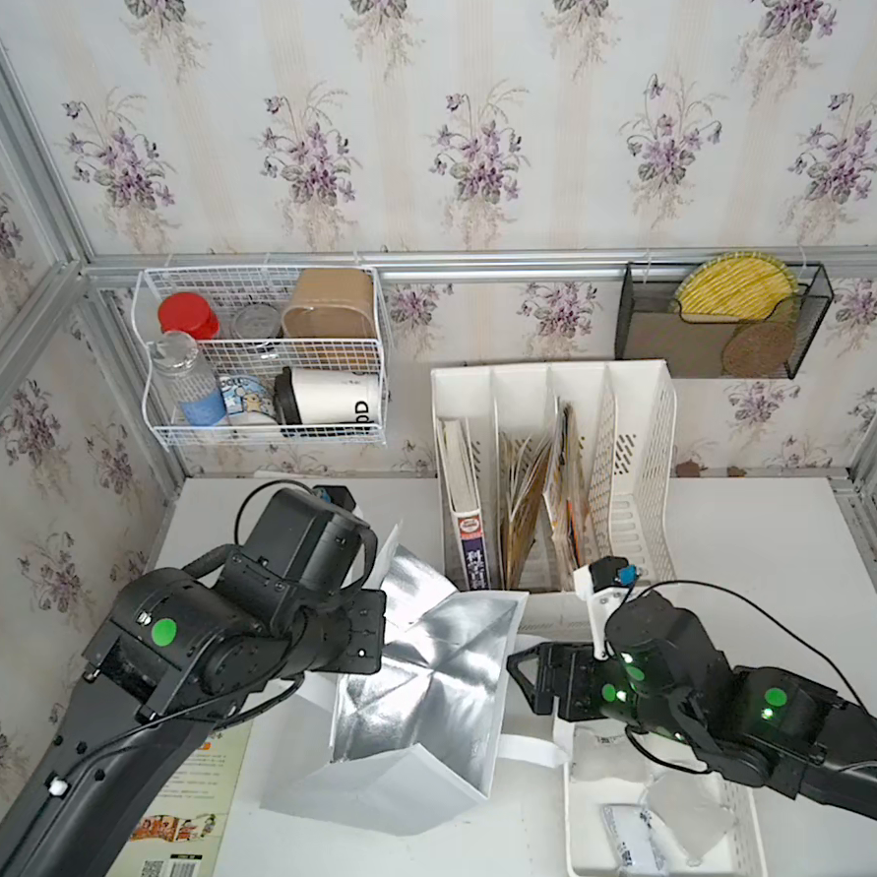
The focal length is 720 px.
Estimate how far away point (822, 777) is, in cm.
48.5
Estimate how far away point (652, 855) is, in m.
0.794
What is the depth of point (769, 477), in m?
1.257
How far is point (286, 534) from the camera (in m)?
0.445
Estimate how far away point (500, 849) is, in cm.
84.3
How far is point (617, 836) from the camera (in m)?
0.813
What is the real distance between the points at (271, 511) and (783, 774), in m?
0.391
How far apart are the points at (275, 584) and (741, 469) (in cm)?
100.6
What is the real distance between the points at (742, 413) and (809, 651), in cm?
68.2
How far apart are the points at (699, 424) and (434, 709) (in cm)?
64.8
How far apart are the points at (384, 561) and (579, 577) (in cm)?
18.7
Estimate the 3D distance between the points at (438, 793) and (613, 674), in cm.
19.4
